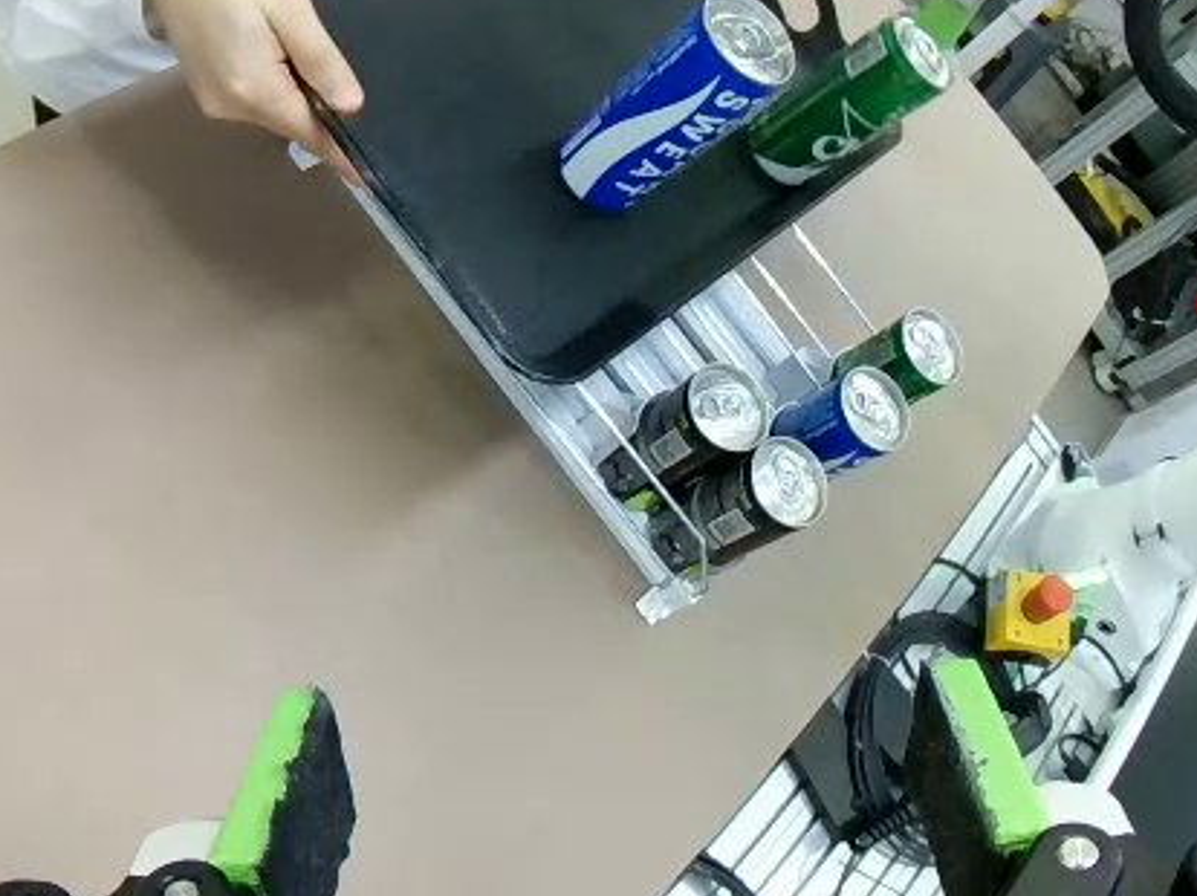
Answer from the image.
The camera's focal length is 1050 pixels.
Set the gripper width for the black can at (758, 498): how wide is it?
about 1.9 inches

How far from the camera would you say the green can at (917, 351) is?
about 24.2 inches

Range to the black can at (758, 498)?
about 21.5 inches

